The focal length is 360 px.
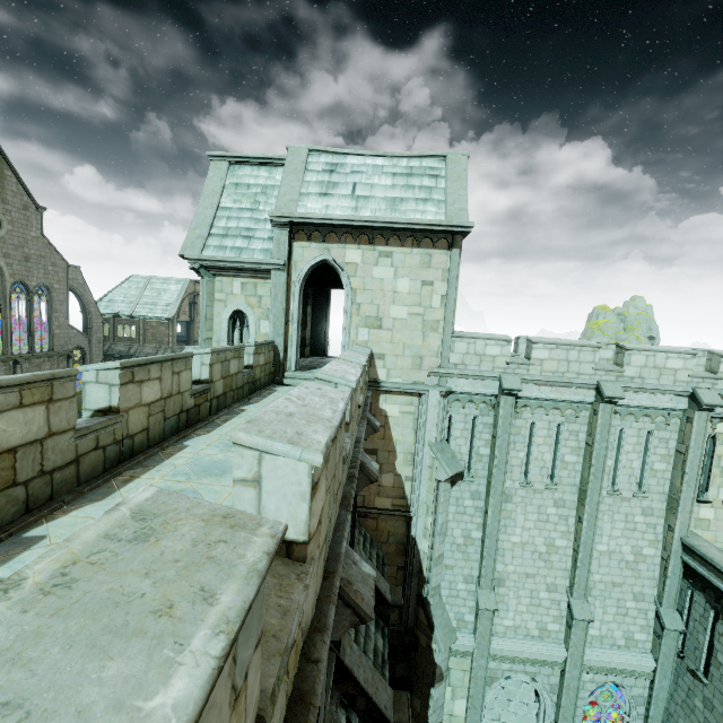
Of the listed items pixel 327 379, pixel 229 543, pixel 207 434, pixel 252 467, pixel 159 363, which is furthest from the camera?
pixel 207 434

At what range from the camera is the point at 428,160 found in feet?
43.2

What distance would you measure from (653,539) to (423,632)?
929cm

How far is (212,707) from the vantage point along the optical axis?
104 centimetres

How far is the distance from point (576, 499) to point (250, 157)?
18.3 metres

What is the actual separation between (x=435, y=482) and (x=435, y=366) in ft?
13.8

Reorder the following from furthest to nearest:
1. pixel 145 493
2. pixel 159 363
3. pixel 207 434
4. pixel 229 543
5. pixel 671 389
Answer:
pixel 671 389
pixel 207 434
pixel 159 363
pixel 145 493
pixel 229 543

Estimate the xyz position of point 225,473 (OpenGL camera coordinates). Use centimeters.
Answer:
(-207, -171, -549)

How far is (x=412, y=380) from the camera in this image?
13.3 metres

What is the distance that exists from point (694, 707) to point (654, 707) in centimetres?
159

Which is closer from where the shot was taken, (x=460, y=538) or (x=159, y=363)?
(x=159, y=363)

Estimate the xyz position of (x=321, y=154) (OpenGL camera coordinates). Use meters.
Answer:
(-1.49, 7.70, -13.42)

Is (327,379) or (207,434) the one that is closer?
(327,379)

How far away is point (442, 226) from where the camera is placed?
475 inches

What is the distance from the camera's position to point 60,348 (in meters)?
38.4

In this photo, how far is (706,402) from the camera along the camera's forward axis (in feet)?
39.5

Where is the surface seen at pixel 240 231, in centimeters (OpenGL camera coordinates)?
(-452, 486, -1346)

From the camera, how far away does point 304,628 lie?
2.60 m

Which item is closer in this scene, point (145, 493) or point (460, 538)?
point (145, 493)

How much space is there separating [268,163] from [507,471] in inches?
603

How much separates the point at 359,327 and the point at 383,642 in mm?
9618

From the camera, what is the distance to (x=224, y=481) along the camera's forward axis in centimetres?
523

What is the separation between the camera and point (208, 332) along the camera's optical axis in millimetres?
13469
